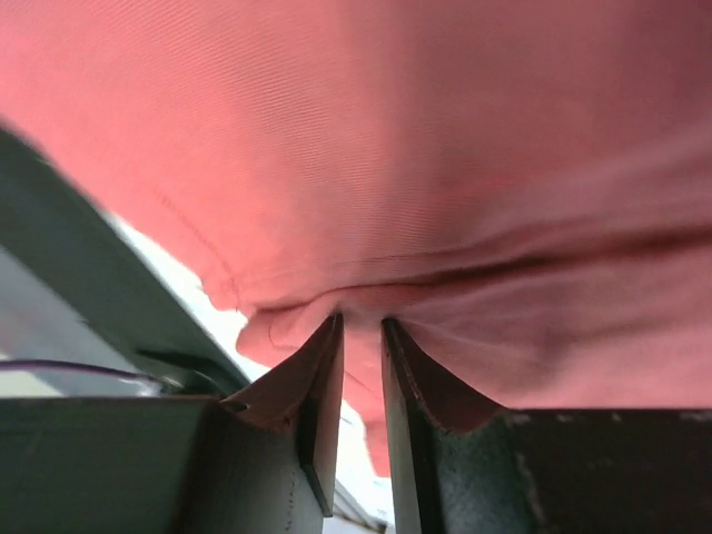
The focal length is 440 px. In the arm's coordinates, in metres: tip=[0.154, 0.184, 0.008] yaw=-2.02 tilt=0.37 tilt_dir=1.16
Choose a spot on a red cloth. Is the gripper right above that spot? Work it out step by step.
Red cloth: at (481, 171)
Where the gripper would land: (361, 324)
Offset right in the picture ≈ 0.026 m
Offset up in the picture ≈ 0.067 m
Picture right, in the arm's axes = (cos(yaw), sin(yaw)) = (cos(-2.02), sin(-2.02)) = (-0.434, -0.901)
Picture up, in the arm's axes = (-sin(yaw), cos(yaw)) = (0.901, -0.434)
Move = offset right * picture right + offset up * picture up = 0.026 * (-0.434, -0.901) + 0.067 * (0.901, -0.434) = (0.049, -0.053) m
Target = tip + move = (0.154, 0.184) + (0.049, -0.053) = (0.203, 0.131) m
Length of the move = sqrt(0.049^2 + (-0.053)^2) = 0.072 m
Lined up (within 0.02 m)? 0.072 >= 0.02, so no
